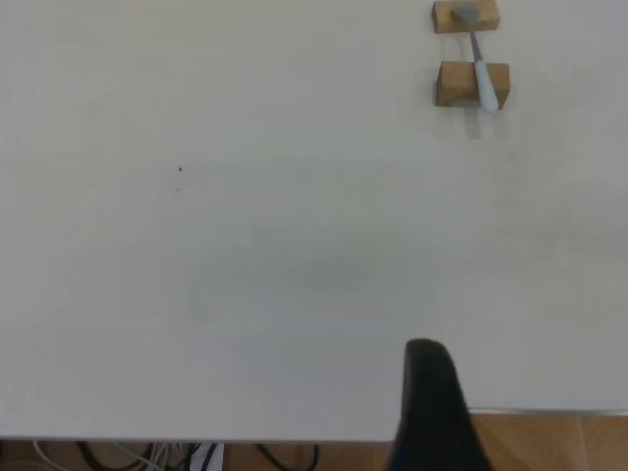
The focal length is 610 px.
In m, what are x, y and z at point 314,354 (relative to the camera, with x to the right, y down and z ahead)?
(0.000, 0.092, 0.474)

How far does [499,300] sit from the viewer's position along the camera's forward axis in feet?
1.60

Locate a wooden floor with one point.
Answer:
(555, 441)

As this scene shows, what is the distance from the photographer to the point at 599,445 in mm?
1277

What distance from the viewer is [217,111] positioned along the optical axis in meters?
0.59

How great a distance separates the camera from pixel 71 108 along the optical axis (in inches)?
23.49

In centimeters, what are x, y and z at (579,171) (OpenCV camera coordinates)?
(23.1, -5.6, 53.8)

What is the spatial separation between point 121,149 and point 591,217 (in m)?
0.42

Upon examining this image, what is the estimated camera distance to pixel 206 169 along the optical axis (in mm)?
558

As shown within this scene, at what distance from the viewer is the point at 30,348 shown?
48.8 cm

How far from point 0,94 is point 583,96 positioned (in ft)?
1.82

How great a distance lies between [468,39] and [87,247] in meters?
0.41

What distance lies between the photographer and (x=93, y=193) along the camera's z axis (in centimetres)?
55.1

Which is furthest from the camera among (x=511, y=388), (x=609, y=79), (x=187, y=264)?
(x=609, y=79)

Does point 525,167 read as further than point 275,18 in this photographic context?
No

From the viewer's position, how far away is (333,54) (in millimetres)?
613

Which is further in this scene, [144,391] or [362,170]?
[362,170]

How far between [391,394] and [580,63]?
22.83 inches
